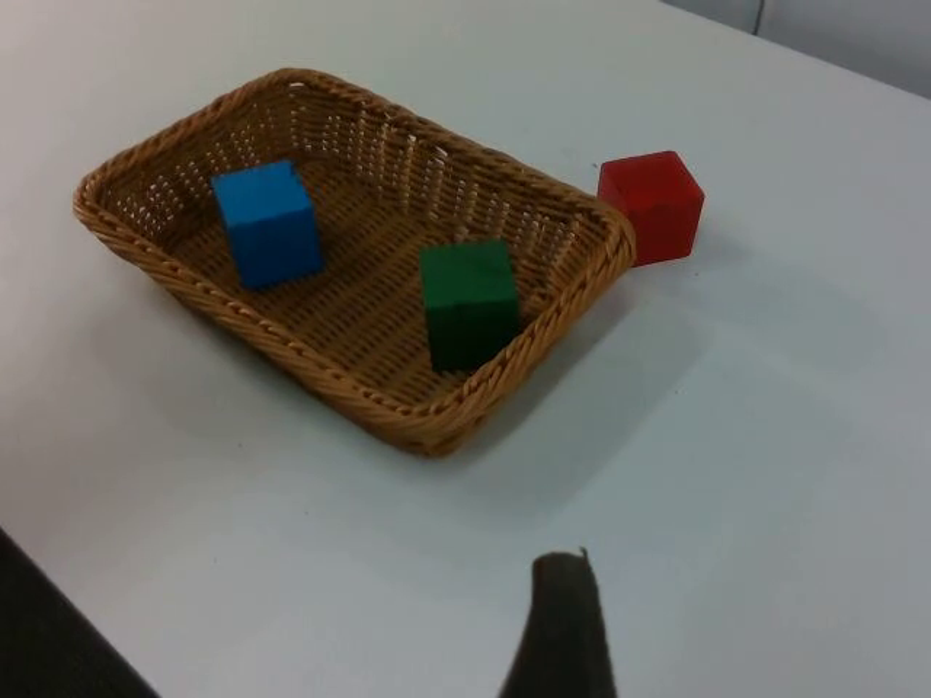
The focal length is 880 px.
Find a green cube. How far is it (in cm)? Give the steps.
Location: (469, 301)
Opposite edges: (424, 311), (518, 301)
Span in the image = sqrt((518 - 424)^2 + (311 - 301)^2) = 95 px
Physical span ≈ 4.9 cm
Distance = focal length * physical span / span in the image = 880 * 4.9 / 95 = 45.4 cm
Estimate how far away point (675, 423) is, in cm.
47.9
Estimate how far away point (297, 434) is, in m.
0.48
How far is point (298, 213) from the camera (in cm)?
51.2
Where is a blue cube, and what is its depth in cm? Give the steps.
Location: (265, 221)
Opposite edges: (254, 167), (286, 279)
Span in the image = sqrt((286 - 254)^2 + (279 - 167)^2) = 116 px
Physical span ≈ 6.8 cm
Distance = focal length * physical span / span in the image = 880 * 6.8 / 116 = 51.6 cm
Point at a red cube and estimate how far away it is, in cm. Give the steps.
Location: (653, 204)
Opposite edges: (643, 155), (664, 261)
Span in the image = sqrt((664 - 643)^2 + (261 - 155)^2) = 108 px
Physical span ≈ 6.7 cm
Distance = focal length * physical span / span in the image = 880 * 6.7 / 108 = 54.6 cm
